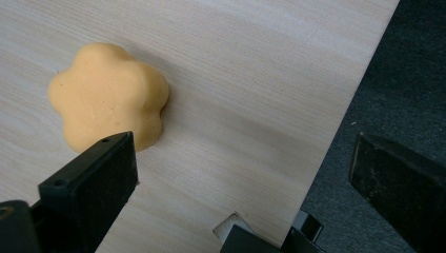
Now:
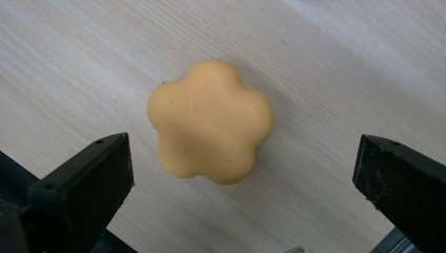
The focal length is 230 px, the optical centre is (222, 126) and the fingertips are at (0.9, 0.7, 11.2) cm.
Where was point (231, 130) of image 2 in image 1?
[114, 95]
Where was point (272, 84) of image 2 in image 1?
[170, 60]
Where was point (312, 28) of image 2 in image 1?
[192, 4]
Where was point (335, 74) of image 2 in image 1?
[221, 37]
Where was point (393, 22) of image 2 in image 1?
out of view
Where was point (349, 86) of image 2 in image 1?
[237, 45]
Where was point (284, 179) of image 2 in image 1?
[200, 145]
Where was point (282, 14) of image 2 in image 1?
out of view
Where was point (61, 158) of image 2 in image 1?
[10, 175]
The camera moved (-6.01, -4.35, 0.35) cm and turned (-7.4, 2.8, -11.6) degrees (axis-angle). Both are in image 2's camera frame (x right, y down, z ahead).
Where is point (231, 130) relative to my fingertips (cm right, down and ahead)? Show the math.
Match in image 1: (114, 95)
Lens distortion: small
Corrected for the turn = (114, 95) rotated by (7.4, -2.8, 11.6) degrees = (108, 39)
Parallax in x = 108 − 231 = -123 px
Pixels from centre = 108 − 222 = -114 px
Depth = (focal length × move right − pixels from centre × move ahead) / parallax = (230 × (-6.01) − (-114) × 0.35) / (-123) = (-1382.3 − (-39.9)) / (-123) = -1342.4 / (-123) = 10.9 cm
Right of the camera = (x − centre x) × depth / focal length = (231 − 222) × 10.9 / 230 = 0.4 cm
Down from the camera = (y − centre y) × depth / focal length = (130 − 126) × 10.9 / 230 = 0.2 cm
Offset = (right, down, depth) − fingertips = (0.4, 0.2, 10.9) − (0.9, 0.7, 11.2) = (-0.5, -0.5, -0.3) cm
If I closed now, would that point be between the fingertips? yes
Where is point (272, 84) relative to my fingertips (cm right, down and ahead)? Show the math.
Match in image 1: (170, 60)
Lens distortion: small
Corrected for the turn = (170, 60) rotated by (7.4, -2.8, 11.6) degrees = (174, 15)
Parallax in x = 174 − 272 = -98 px
Pixels from centre = 174 − 222 = -48 px
Depth = (focal length × move right − pixels from centre × move ahead) / parallax = (230 × (-6.01) − (-48) × 0.35) / (-98) = (-1382.3 − (-16.8)) / (-98) = -1365.5 / (-98) = 13.9 cm
Right of the camera = (x − centre x) × depth / focal length = (272 − 222) × 13.9 / 230 = 3.0 cm
Down from the camera = (y − centre y) × depth / focal length = (84 − 126) × 13.9 / 230 = -2.5 cm
Offset = (right, down, depth) − fingertips = (3.0, -2.5, 13.9) − (0.9, 0.7, 11.2) = (2.1, -3.2, 2.7) cm
If I closed now, would that point be between the fingertips? no
